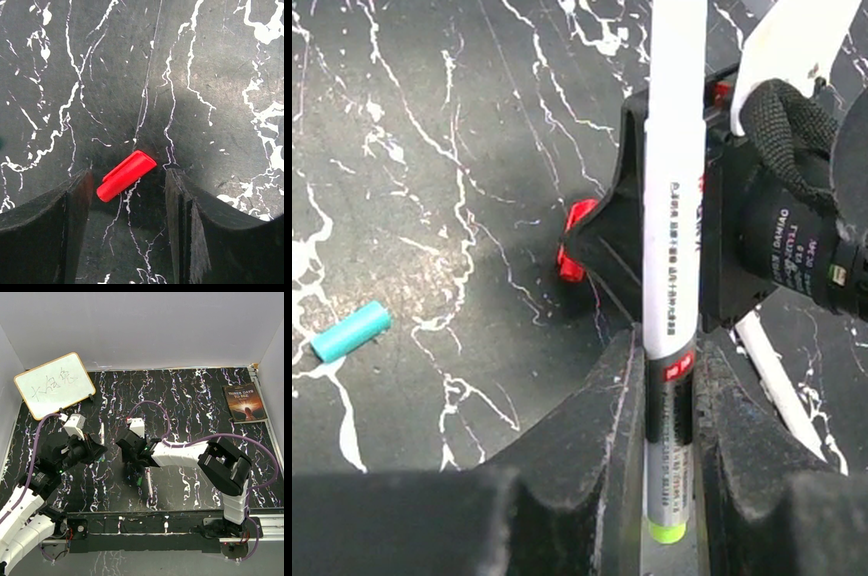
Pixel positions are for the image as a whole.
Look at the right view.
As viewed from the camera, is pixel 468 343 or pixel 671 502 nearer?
pixel 671 502

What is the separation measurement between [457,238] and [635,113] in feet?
0.441

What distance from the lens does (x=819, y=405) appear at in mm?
376

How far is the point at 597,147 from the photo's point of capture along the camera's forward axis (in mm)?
357

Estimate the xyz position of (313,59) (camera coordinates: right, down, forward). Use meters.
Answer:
(-0.118, -0.103, 0.314)

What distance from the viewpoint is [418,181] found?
0.321m

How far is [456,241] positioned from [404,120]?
0.202ft

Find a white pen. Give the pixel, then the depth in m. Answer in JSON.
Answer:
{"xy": [672, 136], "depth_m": 0.106}

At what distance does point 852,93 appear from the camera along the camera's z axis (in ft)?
1.423

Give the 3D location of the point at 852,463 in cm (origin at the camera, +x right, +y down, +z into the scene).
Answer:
(16.0, 10.4, 37.7)

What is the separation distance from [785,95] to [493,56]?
0.178 metres

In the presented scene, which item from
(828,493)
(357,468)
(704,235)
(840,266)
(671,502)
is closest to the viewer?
(828,493)

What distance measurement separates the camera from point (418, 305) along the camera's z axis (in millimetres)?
311

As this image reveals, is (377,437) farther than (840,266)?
Yes

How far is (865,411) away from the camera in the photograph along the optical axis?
0.387 metres

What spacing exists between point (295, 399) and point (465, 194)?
11.4 cm

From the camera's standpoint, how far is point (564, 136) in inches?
13.80

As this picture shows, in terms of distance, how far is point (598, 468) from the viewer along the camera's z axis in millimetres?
76
